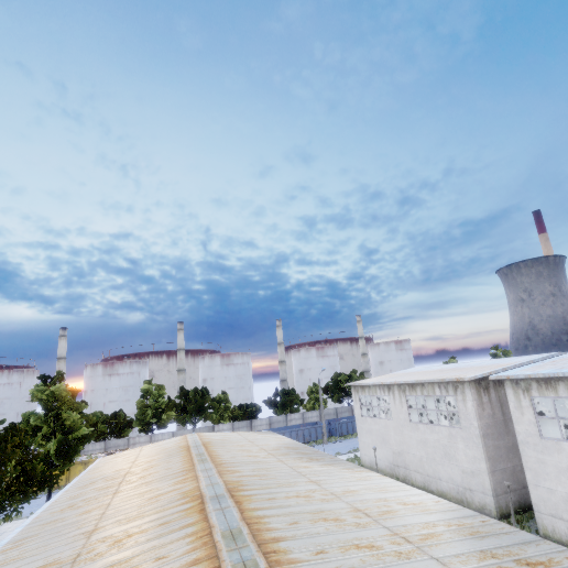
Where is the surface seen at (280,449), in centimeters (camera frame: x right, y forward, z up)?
(-11, 2042, -982)

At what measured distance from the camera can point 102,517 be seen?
11914 mm

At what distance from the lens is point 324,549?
23.6 feet

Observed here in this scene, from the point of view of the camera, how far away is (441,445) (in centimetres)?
2341

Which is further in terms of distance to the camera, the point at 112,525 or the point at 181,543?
the point at 112,525

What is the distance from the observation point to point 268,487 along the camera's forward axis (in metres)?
12.2

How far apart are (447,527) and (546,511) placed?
1338 centimetres

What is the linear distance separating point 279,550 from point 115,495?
10274mm

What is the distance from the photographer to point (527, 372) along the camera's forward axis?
17.5 metres

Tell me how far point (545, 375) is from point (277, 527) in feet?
49.3

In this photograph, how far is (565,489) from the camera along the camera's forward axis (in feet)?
50.9

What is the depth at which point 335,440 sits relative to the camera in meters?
49.8

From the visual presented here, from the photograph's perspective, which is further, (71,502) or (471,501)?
(471,501)

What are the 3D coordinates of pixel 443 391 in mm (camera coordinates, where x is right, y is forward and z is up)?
(11052, 23316, -7567)

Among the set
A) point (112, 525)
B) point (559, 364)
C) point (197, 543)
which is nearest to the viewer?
point (197, 543)

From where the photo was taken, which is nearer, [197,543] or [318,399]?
[197,543]

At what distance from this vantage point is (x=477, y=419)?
2056cm

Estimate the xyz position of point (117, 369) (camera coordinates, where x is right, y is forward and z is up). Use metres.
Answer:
(-36.03, 79.91, -19.33)

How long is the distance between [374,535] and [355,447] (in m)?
39.5

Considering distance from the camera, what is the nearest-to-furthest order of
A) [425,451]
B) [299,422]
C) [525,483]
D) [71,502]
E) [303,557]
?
[303,557], [71,502], [525,483], [425,451], [299,422]

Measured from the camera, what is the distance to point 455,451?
22.2m

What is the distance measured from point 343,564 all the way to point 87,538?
25.8ft

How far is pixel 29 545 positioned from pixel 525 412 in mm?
21374
